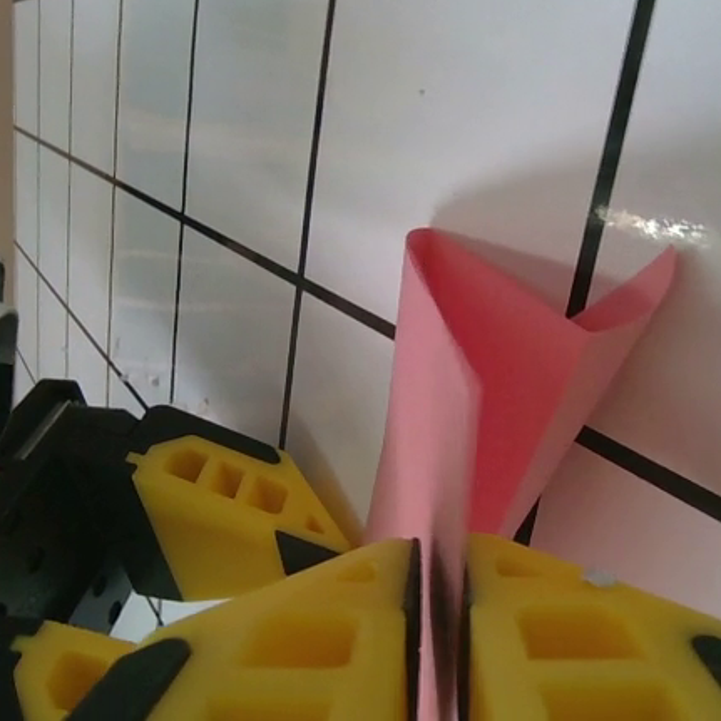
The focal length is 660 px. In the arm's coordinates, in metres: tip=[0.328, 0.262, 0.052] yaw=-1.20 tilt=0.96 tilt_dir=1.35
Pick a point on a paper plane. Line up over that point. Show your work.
Paper plane: at (507, 370)
Where the gripper would land: (609, 515)
Gap right in the picture ~ -0.019 m
Gap up in the picture ~ 0.026 m
Picture right, in the arm's axes = (cos(yaw), sin(yaw)) = (cos(-1.20), sin(-1.20)) = (0.362, -0.932)
Picture up, in the arm's axes = (-sin(yaw), cos(yaw)) = (0.932, 0.362)
Move = gap right * picture right + gap up * picture up = -0.019 * (0.362, -0.932) + 0.026 * (0.932, 0.362) = (0.017, 0.027) m
Target = tip + move = (0.328, 0.262) + (0.017, 0.027) = (0.345, 0.289) m
Distance to move = sqrt(0.017**2 + 0.027**2) = 0.032 m
Already lined up (within 0.02 m)? 0.032 >= 0.02, so no
